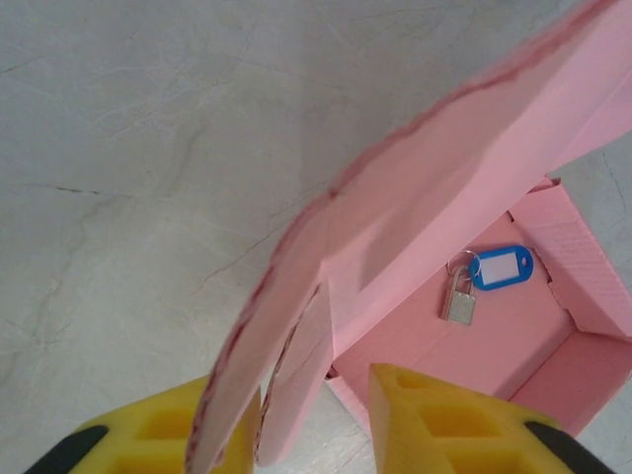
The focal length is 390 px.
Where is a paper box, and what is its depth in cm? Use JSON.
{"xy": [574, 351], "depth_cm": 23.1}
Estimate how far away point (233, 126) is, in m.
0.195
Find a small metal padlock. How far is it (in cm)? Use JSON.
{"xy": [459, 303], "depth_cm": 22.1}
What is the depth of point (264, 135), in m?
0.199
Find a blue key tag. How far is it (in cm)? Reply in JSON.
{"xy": [504, 267], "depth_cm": 22.7}
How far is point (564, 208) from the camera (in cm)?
19.7
